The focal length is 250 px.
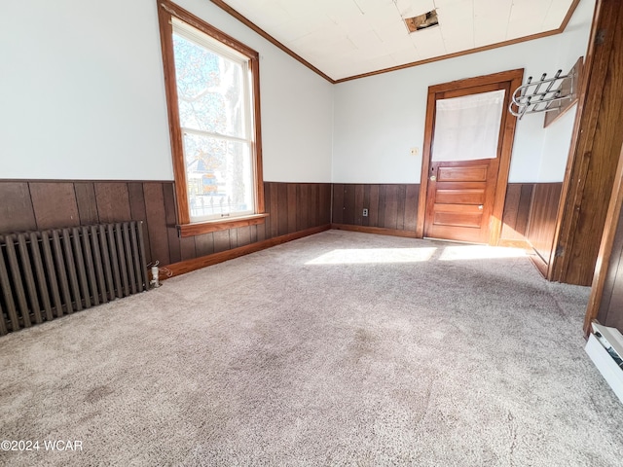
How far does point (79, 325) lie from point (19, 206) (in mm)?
826

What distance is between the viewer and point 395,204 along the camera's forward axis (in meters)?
4.17

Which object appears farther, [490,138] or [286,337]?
[490,138]

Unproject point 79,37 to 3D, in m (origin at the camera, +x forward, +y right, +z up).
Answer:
(1.70, -1.57, 1.33)

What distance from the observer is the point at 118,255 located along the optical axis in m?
1.91

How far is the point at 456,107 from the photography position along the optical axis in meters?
3.57

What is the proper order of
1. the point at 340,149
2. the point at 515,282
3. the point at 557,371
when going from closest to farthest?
1. the point at 557,371
2. the point at 515,282
3. the point at 340,149

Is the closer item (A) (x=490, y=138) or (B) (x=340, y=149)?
(A) (x=490, y=138)

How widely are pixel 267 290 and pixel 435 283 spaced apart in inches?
57.3

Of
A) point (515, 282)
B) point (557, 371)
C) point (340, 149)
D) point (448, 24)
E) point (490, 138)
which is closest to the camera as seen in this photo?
point (557, 371)

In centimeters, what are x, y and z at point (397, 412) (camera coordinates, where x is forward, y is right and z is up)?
(96, 33, -68)

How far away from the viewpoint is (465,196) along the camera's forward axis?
3.63 meters

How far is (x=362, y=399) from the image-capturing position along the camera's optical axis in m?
1.01

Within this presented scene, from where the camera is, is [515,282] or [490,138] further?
[490,138]

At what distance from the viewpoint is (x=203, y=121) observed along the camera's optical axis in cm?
256

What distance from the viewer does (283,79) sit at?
3426mm

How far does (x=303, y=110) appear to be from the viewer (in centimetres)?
384

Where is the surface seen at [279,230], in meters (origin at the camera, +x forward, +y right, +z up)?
(3.69, -0.46, 0.05)

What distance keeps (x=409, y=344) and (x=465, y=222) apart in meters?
2.99

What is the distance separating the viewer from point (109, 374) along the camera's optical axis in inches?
45.4

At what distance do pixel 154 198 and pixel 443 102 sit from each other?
3.90 m

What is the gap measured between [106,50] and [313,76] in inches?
113

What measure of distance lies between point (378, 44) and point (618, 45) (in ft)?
7.29
